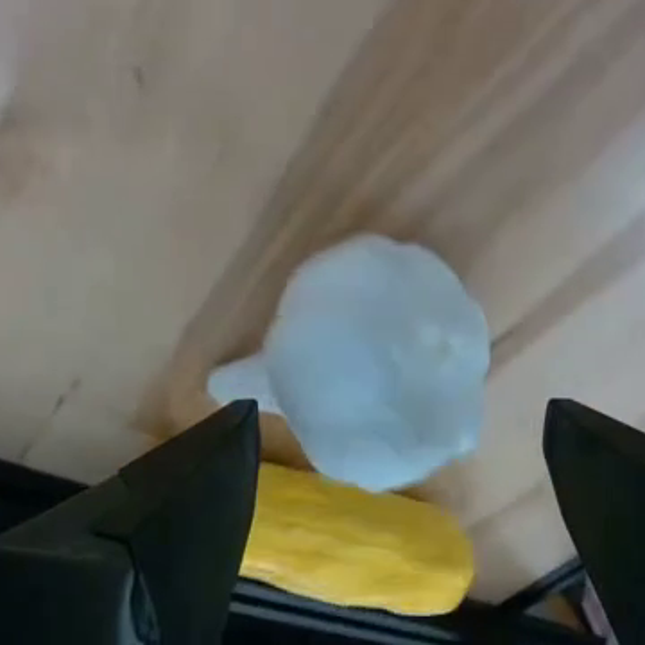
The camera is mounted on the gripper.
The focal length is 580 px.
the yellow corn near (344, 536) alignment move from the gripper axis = Left: 1.2 centimeters; down: 6.7 centimeters.
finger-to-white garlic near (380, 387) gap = 1.4 centimeters.
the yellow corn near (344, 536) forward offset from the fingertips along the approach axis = 5.2 centimeters.
